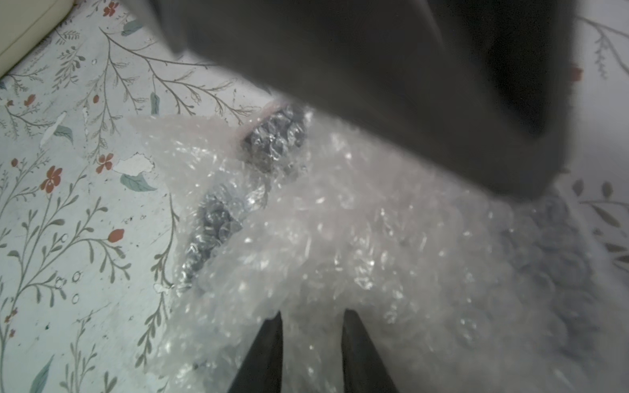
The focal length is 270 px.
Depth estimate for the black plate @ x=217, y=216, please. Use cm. I'd estimate 14.8 cm.
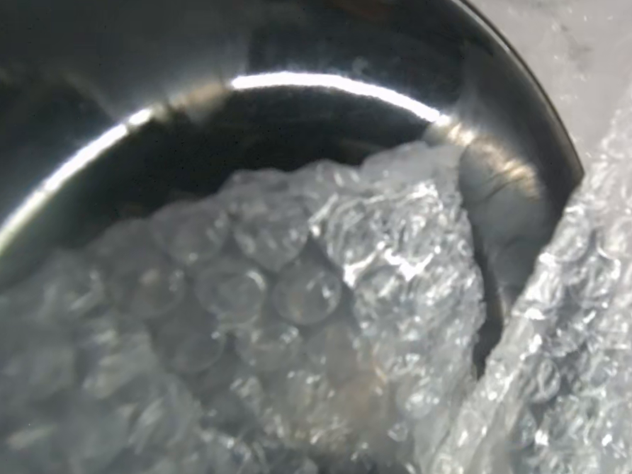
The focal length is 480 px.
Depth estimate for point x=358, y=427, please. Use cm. I'd estimate 8.4 cm.
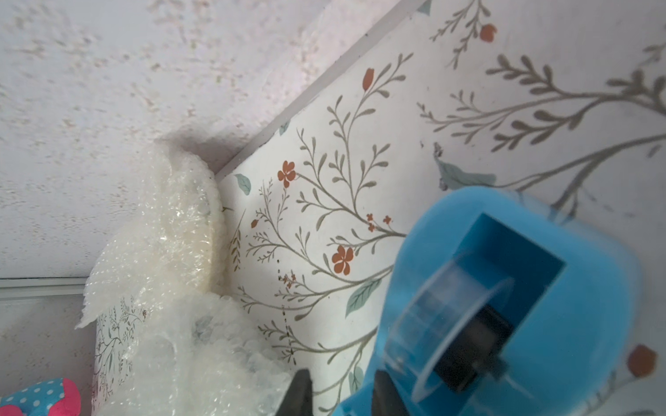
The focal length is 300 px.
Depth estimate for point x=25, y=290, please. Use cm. I'd estimate 56.7 cm.
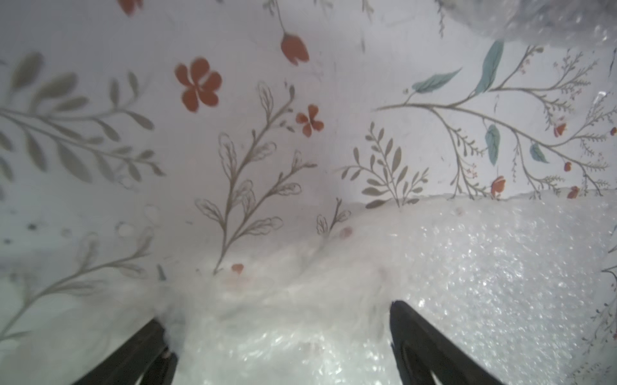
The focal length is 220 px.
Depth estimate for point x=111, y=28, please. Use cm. I'd estimate 6.9 cm.
